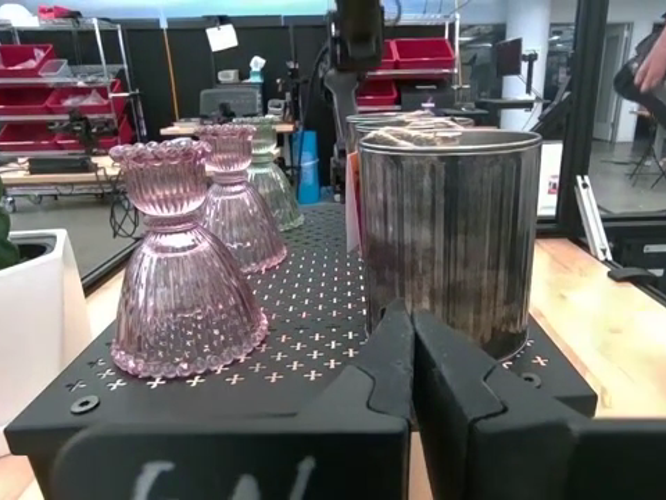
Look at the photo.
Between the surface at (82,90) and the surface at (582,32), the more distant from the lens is the surface at (82,90).
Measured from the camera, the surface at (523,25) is 3.52 m away.
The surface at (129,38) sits 3.73 m from the camera.
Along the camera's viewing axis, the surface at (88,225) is 3.43 m out.
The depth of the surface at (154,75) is 3.80 m.
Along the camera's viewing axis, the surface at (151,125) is 3.91 m out.
